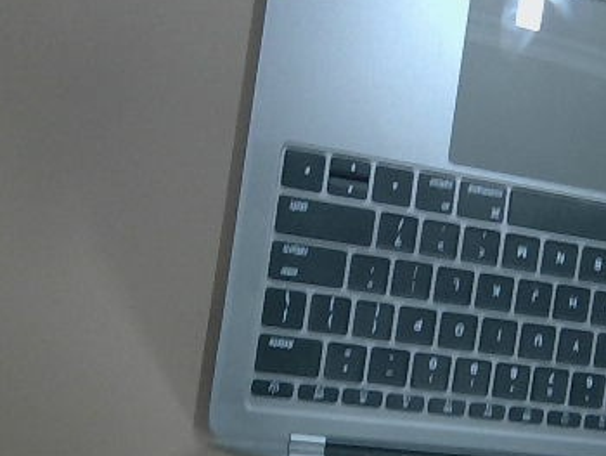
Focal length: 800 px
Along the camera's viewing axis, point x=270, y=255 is 33.0 cm out.
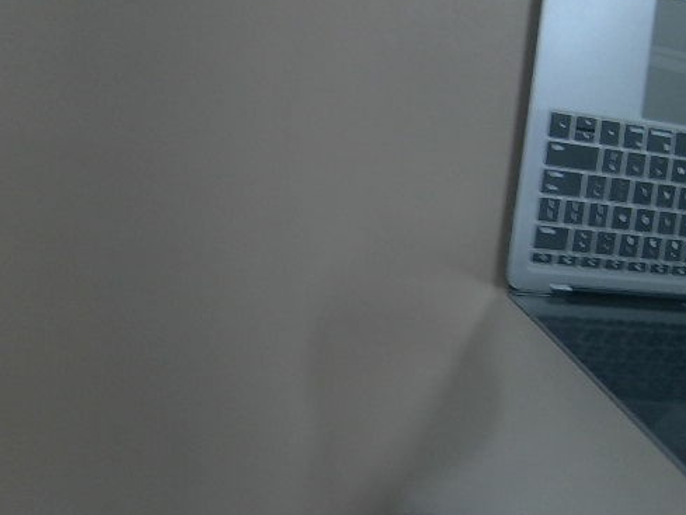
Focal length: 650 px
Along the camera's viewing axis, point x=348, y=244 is 40.9 cm out.
